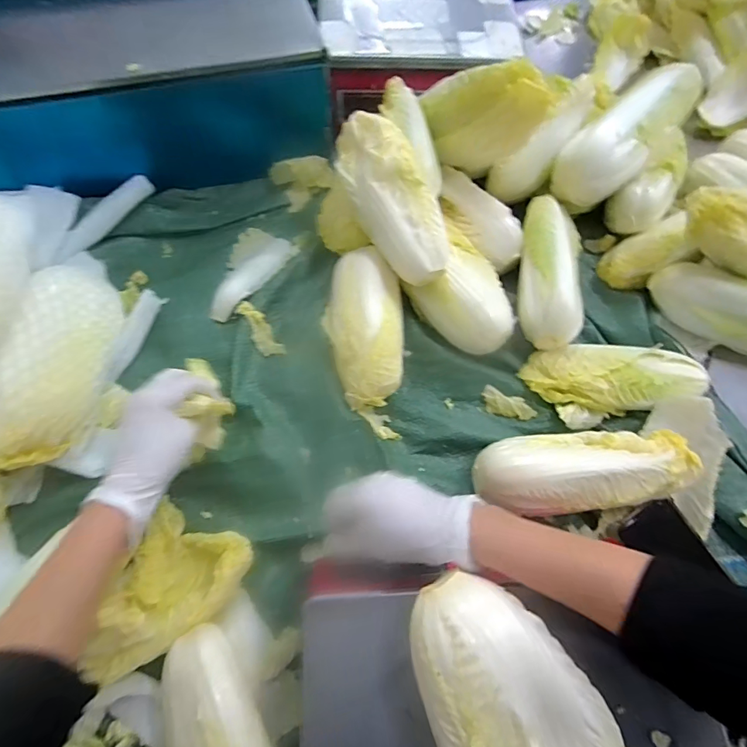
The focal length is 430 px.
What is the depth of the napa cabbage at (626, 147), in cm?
54.9
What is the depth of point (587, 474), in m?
0.393
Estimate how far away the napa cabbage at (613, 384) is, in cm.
49.5
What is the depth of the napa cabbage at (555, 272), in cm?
53.1
